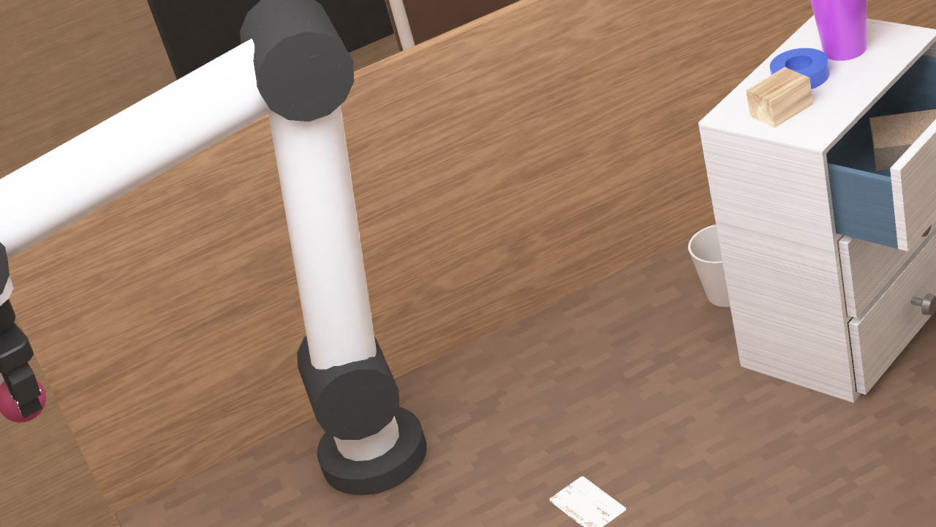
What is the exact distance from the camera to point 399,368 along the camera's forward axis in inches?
103.76

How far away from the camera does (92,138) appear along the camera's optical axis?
181.5cm

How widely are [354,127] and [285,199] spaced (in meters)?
0.490

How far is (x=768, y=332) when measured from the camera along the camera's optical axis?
208.1 centimetres

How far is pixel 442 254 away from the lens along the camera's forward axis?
257.0 centimetres

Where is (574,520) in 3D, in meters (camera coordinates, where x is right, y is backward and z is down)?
(0.127, -2.000, 0.305)

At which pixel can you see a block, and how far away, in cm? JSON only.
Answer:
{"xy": [779, 97], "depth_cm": 189.2}

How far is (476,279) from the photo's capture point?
262.0 cm

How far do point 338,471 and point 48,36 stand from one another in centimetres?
378.4

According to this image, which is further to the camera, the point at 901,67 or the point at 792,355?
the point at 792,355

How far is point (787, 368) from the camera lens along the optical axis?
2.097 m

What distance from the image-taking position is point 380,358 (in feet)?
6.798

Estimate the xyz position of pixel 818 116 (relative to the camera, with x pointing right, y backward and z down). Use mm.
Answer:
(397, -1905, -167)

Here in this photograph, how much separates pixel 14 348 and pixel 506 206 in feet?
3.034

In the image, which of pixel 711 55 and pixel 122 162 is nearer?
pixel 122 162

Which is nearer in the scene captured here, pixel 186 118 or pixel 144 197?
pixel 186 118

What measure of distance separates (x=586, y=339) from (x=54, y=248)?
735 mm

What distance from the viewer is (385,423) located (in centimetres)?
207.5
